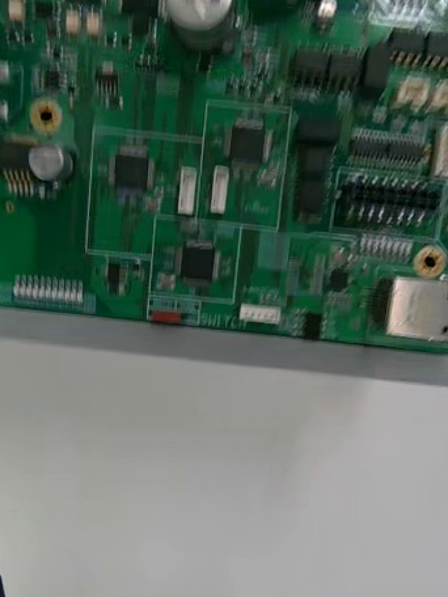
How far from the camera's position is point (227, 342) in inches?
6.36

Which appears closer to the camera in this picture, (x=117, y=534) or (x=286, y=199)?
(x=286, y=199)

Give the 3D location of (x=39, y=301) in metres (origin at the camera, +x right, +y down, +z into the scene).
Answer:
(-0.058, 0.001, 0.164)

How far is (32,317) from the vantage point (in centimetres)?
16.4

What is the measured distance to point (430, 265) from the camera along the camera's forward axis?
0.16 m

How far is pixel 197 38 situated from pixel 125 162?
0.130ft

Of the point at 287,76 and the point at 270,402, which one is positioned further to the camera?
the point at 270,402

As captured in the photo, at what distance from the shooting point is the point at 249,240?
0.521 feet

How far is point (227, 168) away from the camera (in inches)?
6.19

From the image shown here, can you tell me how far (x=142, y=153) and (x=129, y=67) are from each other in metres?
0.03

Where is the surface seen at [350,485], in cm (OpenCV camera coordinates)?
(7.5, 11.1, 29.6)

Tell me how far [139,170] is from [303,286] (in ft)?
0.20

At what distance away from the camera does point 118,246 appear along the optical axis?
0.529 ft

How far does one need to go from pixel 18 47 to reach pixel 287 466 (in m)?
0.24

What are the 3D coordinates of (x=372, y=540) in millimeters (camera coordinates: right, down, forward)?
(90, 146, 297)

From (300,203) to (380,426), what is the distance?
0.19 meters

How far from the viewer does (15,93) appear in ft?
0.52

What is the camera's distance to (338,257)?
157 mm

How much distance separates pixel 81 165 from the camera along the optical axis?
0.525ft

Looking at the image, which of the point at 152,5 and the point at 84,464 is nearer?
the point at 152,5
